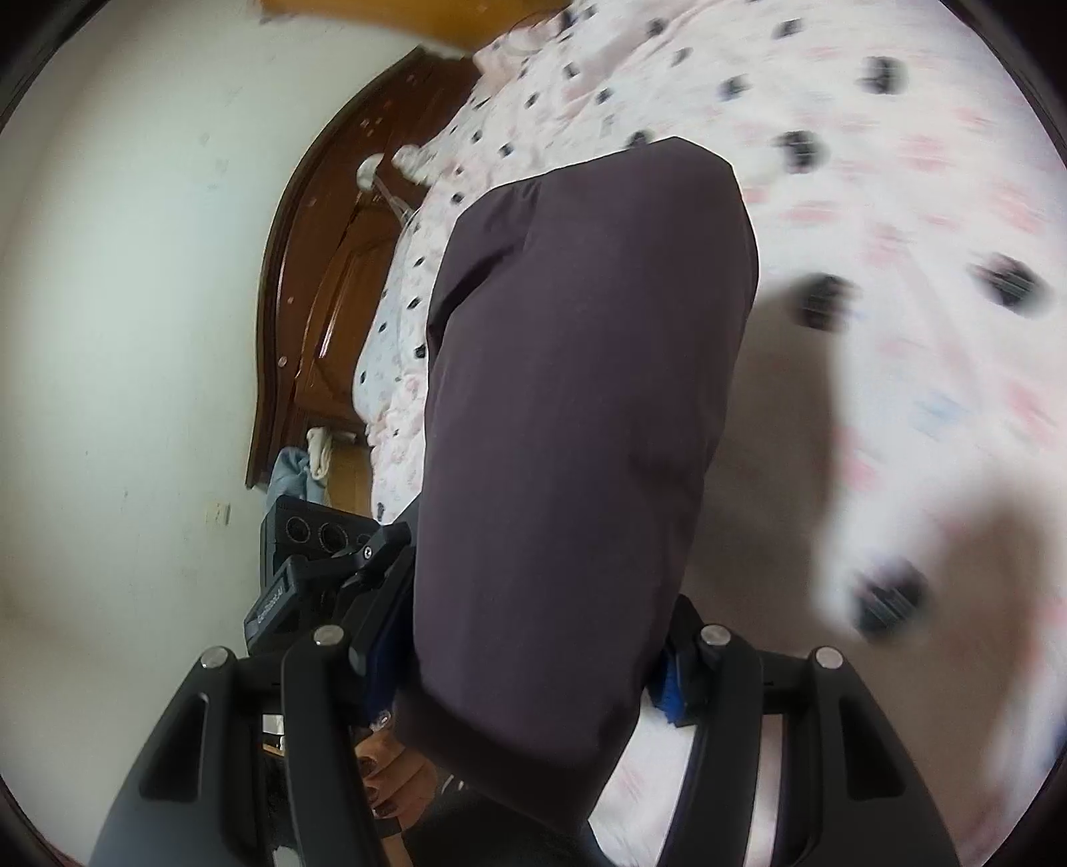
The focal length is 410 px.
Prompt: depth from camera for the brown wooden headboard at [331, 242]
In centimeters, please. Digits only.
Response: 109.8

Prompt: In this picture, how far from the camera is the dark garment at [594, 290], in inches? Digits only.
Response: 3.0

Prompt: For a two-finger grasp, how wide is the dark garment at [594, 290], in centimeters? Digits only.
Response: 6.0

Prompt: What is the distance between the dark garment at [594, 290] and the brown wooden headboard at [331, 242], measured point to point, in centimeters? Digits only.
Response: 135.5

